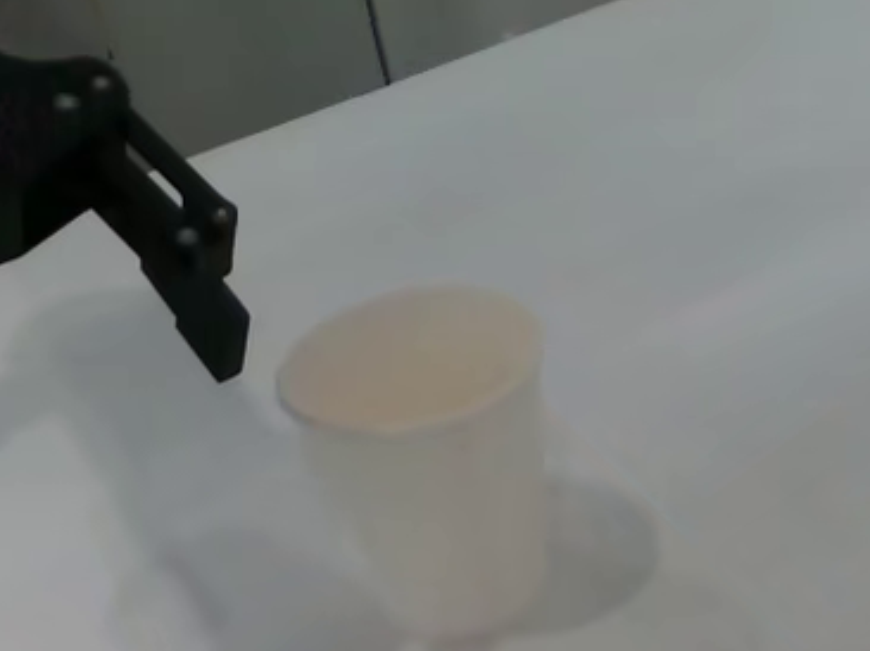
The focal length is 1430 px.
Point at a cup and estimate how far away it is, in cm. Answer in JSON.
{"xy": [414, 397], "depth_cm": 41.5}
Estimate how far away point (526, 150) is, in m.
0.652
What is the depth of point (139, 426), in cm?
53.4
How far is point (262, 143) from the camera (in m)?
0.720
